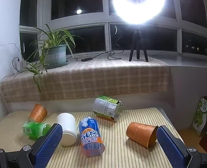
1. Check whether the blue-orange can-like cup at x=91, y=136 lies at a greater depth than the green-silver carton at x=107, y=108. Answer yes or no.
No
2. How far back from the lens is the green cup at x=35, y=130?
Approximately 12.2 inches
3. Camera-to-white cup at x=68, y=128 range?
Approximately 12.1 inches
